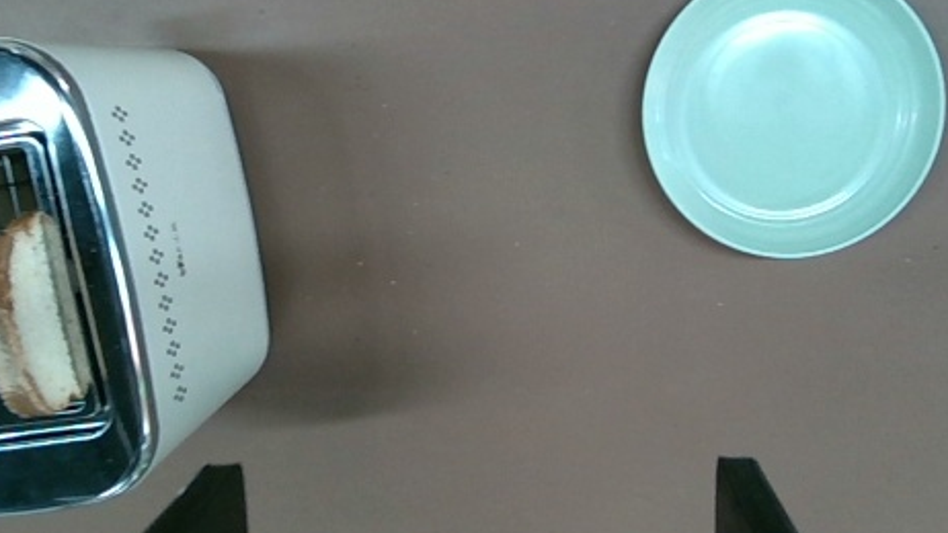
Input: Please give the horizontal and the vertical move that line up the jaws with the toaster. Answer in a sentence.
Output: Move 21.0 cm left and 6.0 cm up.
Input: how should the end effector move to reach the pale green plate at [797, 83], relative to itself
Answer in a sentence.
Output: That's 18.7 cm right, 9.4 cm up and 38.5 cm forward.
Input: Determine if the end effector, advanced 50 cm along its pointing direction, would still be short of the bread slice at [29, 329].
Output: no
Input: how much left or right till im lined up with the bread slice at [29, 329]
Tell me briefly.
Output: Roughly 23.2 cm left.
Input: how far do I still have to push forward to be even with the toaster
Answer in a sentence.
Output: It's 25.2 cm.
